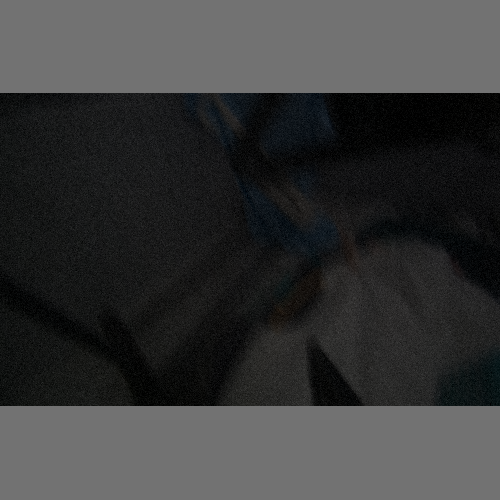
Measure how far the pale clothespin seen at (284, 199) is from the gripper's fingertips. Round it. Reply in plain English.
3 in, roughly.
